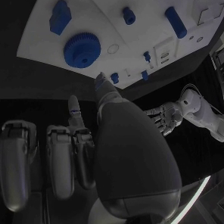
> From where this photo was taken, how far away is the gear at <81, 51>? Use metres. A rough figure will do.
In this image, the depth of the gear at <81, 51> is roughly 0.13 m.
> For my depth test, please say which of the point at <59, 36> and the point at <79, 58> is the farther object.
Comparing the point at <59, 36> with the point at <79, 58>, the object at greater depth is the point at <79, 58>.
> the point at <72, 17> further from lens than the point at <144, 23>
No.
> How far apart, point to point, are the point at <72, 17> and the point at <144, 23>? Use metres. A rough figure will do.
A straight line from the point at <72, 17> to the point at <144, 23> would be 0.11 m long.
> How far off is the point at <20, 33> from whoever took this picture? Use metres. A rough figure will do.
The distance between the camera and the point at <20, 33> comes out to 0.08 m.
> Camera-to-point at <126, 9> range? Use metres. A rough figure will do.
The camera sees the point at <126, 9> at a depth of 0.10 m.
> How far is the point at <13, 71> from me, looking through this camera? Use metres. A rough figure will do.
Along the camera's viewing axis, the point at <13, 71> is 0.12 m out.
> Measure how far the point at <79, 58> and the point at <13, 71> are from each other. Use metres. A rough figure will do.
The direct distance between the point at <79, 58> and the point at <13, 71> works out to 0.13 m.
